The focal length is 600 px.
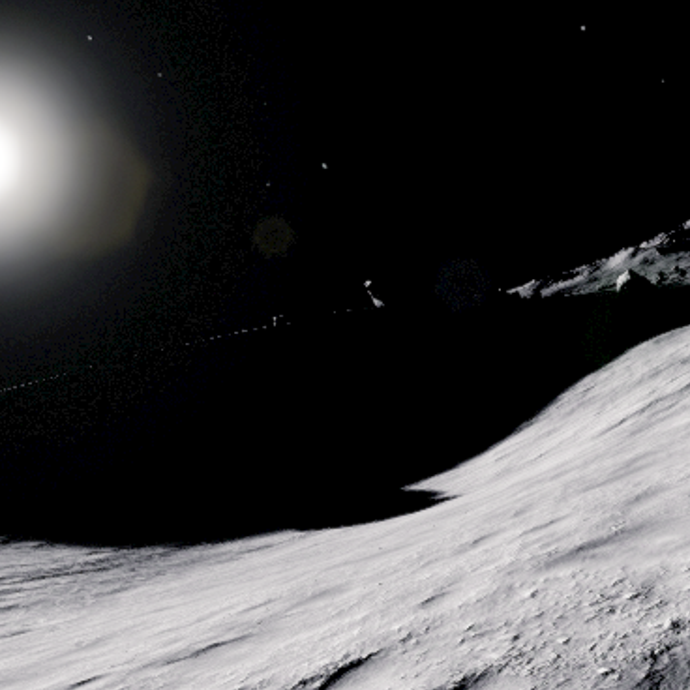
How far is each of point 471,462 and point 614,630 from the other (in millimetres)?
26942

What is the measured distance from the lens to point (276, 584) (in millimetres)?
10933

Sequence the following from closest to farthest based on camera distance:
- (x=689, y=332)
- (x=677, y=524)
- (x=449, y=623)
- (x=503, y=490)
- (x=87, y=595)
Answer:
(x=449, y=623) < (x=677, y=524) < (x=503, y=490) < (x=87, y=595) < (x=689, y=332)

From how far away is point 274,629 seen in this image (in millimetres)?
6999

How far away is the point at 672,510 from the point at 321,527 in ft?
68.8

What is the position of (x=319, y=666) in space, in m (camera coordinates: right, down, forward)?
(-0.17, 2.25, 4.70)

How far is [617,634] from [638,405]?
72.8ft

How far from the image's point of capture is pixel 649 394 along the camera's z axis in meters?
25.0

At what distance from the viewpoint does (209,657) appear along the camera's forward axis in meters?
6.57

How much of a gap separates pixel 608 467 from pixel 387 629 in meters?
7.26

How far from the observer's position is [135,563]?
2544 centimetres

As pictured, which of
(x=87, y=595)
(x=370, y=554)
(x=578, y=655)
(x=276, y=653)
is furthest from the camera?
(x=87, y=595)

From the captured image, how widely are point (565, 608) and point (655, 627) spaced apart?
2.56 feet

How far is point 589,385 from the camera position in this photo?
36449 millimetres

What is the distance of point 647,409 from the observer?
2144 cm

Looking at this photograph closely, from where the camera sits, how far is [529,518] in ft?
27.3

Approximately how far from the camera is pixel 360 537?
686 inches

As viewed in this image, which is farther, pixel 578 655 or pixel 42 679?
pixel 42 679

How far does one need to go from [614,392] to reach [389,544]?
74.9ft

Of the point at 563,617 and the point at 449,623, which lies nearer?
the point at 563,617

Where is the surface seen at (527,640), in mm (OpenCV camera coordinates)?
(1097, 1720, 3868)

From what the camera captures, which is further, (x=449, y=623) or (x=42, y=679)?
(x=42, y=679)

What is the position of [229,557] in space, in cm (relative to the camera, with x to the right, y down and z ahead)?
(-412, 744, 2311)
